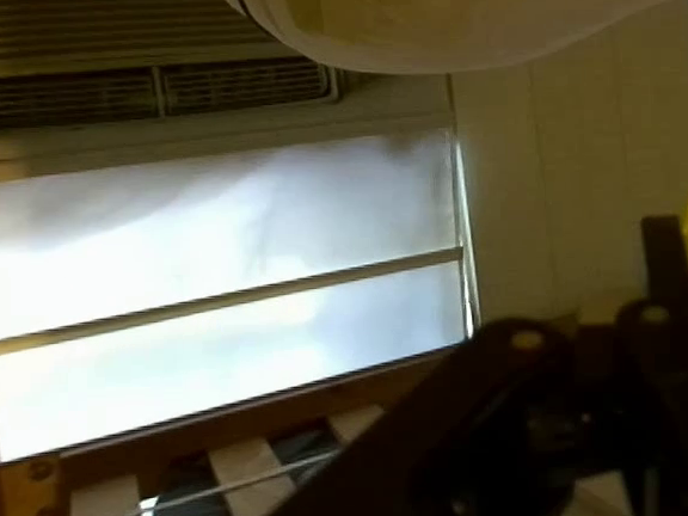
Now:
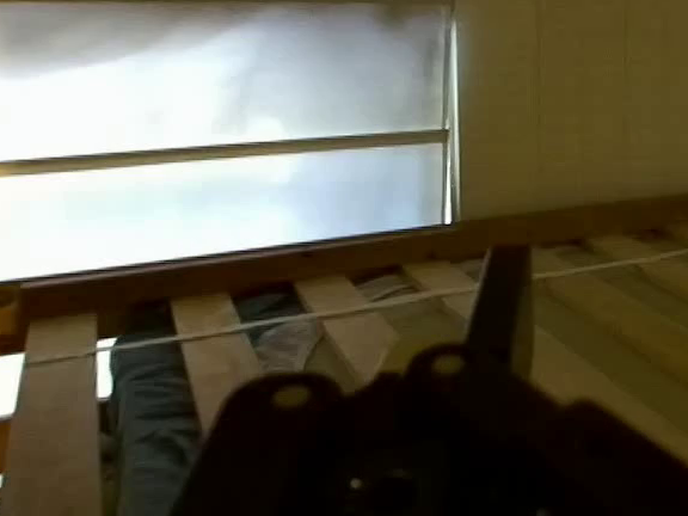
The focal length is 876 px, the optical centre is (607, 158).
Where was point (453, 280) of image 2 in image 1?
hidden
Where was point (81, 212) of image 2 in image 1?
[115, 372]
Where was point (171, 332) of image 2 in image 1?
[212, 484]
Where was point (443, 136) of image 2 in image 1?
[458, 254]
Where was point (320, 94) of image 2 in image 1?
[337, 228]
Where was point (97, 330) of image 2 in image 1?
[138, 491]
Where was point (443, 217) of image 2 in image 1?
[467, 334]
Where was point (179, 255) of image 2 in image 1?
[213, 404]
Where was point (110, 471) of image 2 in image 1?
out of view
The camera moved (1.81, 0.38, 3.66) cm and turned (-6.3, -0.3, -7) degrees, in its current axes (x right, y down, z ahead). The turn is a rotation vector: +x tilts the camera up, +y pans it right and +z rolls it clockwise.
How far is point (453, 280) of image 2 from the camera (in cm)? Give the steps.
Same point in image 1: hidden, so can't triangulate
Depth ≈ 116.7 cm
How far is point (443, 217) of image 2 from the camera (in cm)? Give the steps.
Same point in image 1: (467, 334)
Lens distortion: small
Corrected for the turn = (467, 334) rotated by (6.3, 0.3, 7) degrees = (459, 218)
Shift in x = 459 - 443 = 16 px
Pixels from centre = 459 - 607 = -148 px
Depth = (focal length * move right - pixels from centre * move ahead) / shift = (876 * 1.81 - (-148) * 3.66) / 16 = (1585.56 - (-541.68)) / 16 = 2127.24 / 16 = 133.0 cm
